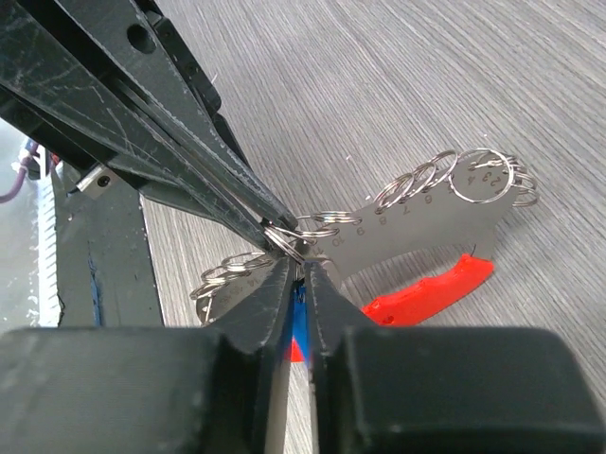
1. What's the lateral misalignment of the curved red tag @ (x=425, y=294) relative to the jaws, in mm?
61 mm right
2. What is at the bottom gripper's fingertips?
A small blue piece
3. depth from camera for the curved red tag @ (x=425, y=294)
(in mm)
179 mm
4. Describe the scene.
A black gripper reaches in from the bottom edge, and another black tool comes in from the upper left. Between them are a curved grey plate with wire rings along its edge and a red strip, on a grey wood-grain surface. A dark mat lies at the left.
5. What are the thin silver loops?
Wire rings
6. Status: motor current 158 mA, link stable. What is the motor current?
The motor current is 158 mA.
